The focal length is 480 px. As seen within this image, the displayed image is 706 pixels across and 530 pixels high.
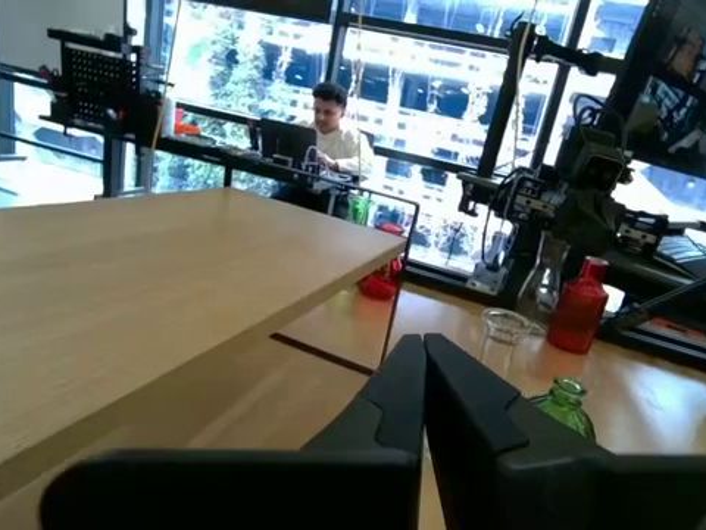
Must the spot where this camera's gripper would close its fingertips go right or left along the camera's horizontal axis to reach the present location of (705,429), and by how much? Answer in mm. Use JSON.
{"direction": "right", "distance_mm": 366}

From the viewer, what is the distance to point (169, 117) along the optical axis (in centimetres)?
229.2

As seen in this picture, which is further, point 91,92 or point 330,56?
point 330,56

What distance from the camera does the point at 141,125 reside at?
7.313ft

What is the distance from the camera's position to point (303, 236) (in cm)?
35.2

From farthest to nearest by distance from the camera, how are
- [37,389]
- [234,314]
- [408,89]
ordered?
1. [408,89]
2. [234,314]
3. [37,389]

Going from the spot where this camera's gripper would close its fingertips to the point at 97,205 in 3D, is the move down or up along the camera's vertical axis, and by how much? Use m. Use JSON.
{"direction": "up", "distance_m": 0.060}

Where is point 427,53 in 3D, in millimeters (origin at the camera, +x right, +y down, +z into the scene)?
(469, -1330, 2987)

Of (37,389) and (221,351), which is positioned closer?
(37,389)

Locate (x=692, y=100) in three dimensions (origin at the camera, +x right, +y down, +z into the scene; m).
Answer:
(0.772, -0.374, 1.043)

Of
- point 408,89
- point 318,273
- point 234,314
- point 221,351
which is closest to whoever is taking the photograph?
point 221,351

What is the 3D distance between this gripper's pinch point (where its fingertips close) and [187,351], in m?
0.10

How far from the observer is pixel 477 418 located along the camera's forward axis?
0.07 meters

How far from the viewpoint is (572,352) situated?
0.62 meters

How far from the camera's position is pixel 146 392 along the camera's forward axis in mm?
154

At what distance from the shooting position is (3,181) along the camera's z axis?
142.53 inches

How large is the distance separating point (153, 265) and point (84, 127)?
2501 mm

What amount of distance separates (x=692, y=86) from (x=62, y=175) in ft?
12.91

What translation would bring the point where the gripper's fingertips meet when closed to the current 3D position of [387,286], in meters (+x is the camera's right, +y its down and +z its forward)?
(0.035, 0.010, 0.573)

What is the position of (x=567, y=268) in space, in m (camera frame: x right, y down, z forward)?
(0.322, 0.006, 0.700)

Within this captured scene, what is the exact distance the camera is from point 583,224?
1.729ft

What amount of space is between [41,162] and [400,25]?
2.81m

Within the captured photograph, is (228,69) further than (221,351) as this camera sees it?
Yes

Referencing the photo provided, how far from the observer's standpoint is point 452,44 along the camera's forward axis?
9.626 ft

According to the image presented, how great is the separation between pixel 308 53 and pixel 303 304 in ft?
10.62

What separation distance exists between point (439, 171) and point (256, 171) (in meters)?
1.39

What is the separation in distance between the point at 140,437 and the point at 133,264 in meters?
0.16
